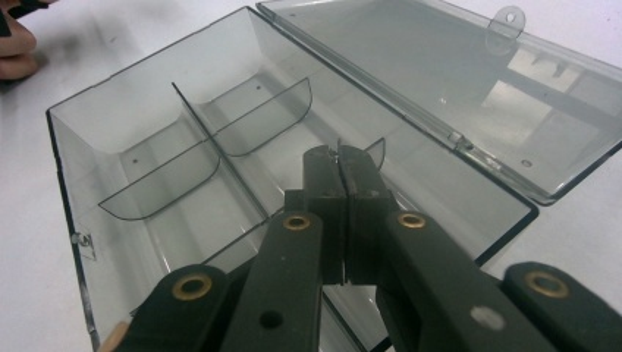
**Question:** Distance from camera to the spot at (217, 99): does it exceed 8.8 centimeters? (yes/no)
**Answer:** Yes.

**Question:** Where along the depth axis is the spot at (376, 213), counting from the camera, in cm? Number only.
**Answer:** 7.7

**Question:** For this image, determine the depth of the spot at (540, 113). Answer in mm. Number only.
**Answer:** 160

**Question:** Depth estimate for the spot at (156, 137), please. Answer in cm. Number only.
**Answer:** 19.9

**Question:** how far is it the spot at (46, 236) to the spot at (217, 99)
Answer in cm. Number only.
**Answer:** 12.4

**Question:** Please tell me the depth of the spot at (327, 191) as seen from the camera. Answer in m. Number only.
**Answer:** 0.080

